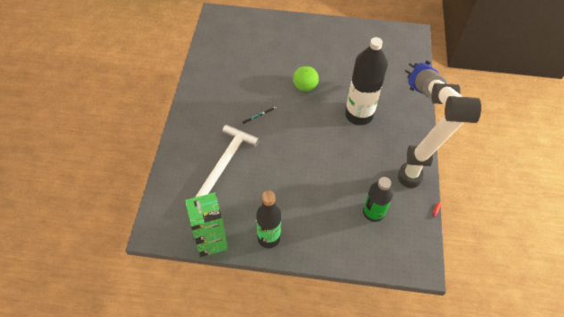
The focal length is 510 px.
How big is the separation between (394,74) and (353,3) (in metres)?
1.229

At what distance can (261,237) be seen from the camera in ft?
4.195

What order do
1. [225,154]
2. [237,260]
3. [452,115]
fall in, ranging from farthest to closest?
[225,154] > [237,260] > [452,115]

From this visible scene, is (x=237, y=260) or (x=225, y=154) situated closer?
(x=237, y=260)

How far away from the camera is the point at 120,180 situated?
6.962 feet

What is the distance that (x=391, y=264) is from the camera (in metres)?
1.308

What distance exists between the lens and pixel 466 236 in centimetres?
202.0

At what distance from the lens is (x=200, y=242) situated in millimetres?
1232

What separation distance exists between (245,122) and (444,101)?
61.7 centimetres

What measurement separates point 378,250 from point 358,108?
412 mm

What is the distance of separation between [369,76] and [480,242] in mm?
1013

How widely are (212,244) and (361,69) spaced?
60.1 cm

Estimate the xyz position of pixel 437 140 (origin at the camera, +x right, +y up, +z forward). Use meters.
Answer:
(0.357, 0.042, 1.158)

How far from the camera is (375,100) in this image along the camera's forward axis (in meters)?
1.452

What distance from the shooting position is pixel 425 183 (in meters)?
1.436

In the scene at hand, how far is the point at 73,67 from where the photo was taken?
2450mm

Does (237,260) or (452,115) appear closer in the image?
(452,115)

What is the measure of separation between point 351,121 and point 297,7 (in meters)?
1.372

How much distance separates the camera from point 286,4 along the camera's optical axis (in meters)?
2.719

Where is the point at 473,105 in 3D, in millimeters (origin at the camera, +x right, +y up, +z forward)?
(378, 105, 994)

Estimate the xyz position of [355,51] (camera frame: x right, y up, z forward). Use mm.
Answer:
(249, 363, 1703)

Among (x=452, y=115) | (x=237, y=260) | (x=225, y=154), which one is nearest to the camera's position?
(x=452, y=115)
